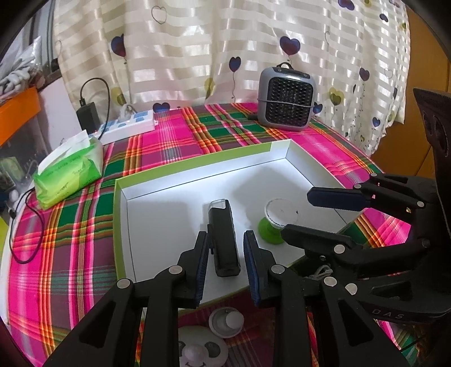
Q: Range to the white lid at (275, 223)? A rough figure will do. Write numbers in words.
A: fourteen centimetres
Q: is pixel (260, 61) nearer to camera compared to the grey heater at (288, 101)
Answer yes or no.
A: no
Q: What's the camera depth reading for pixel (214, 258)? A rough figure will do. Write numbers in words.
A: fourteen centimetres
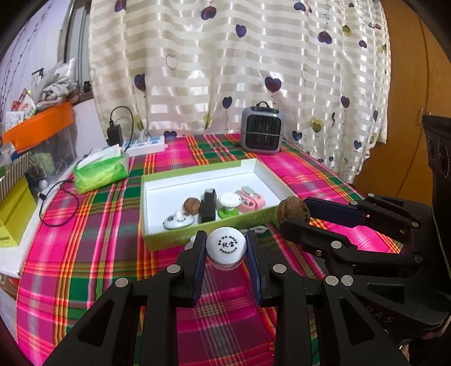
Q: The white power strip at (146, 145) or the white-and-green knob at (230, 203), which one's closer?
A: the white-and-green knob
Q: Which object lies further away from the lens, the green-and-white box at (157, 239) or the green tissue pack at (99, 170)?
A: the green tissue pack
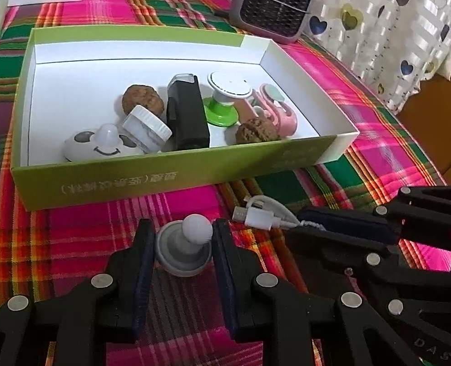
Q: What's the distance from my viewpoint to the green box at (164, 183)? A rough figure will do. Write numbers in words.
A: fourteen centimetres
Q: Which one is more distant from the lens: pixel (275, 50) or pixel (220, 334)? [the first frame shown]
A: pixel (275, 50)
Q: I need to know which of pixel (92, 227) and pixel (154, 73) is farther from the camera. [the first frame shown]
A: pixel (154, 73)
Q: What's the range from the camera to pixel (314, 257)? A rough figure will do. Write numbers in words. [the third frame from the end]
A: ten centimetres
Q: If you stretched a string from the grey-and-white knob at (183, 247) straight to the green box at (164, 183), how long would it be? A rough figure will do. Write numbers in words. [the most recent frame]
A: four centimetres
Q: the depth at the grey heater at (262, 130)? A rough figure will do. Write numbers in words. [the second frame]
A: forty-four centimetres
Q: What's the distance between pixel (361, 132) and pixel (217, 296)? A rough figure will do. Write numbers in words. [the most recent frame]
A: twenty-five centimetres
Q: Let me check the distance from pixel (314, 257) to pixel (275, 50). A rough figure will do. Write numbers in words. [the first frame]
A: fifty-three centimetres
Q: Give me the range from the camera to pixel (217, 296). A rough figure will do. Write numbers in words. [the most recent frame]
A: thirteen centimetres
